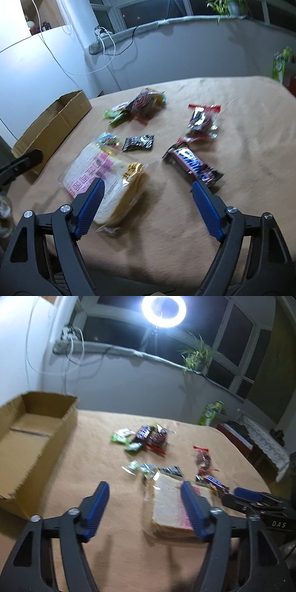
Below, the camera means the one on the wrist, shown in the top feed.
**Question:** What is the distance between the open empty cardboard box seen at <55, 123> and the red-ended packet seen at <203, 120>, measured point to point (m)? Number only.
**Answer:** 0.31

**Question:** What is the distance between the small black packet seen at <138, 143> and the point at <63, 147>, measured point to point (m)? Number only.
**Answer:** 0.20

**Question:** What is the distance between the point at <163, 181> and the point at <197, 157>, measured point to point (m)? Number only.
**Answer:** 0.05

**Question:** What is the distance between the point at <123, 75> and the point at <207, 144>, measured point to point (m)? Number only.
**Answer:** 0.74

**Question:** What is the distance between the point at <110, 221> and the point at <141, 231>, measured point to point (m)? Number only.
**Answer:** 0.04

